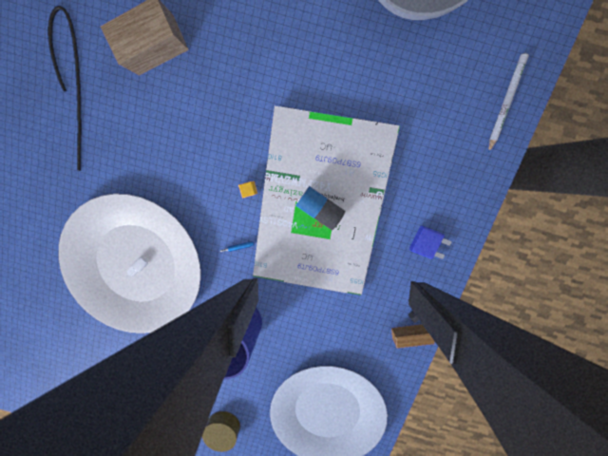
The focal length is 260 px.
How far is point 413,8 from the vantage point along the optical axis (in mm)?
321

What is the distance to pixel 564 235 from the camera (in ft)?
3.28

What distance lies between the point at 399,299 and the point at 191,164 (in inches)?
15.03

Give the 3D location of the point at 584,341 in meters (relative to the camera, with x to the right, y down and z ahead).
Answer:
(1.184, 0.479, 1.083)

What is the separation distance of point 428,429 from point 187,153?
155.4 centimetres

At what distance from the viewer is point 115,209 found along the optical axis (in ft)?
1.28

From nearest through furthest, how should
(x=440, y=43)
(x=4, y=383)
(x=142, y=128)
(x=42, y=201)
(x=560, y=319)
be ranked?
(x=440, y=43) < (x=142, y=128) < (x=42, y=201) < (x=4, y=383) < (x=560, y=319)

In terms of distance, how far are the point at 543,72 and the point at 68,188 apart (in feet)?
2.29

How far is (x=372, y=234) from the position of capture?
14.69 inches

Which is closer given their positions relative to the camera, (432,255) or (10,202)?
(432,255)

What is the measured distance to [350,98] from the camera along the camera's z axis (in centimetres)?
35.2

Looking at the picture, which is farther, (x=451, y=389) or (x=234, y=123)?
(x=451, y=389)

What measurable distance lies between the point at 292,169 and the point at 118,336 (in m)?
0.42

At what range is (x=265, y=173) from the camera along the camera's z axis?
37.9 centimetres

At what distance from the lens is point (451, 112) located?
349mm

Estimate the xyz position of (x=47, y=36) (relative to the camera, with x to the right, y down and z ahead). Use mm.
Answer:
(-359, -268, 359)

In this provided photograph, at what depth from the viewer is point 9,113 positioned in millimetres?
383
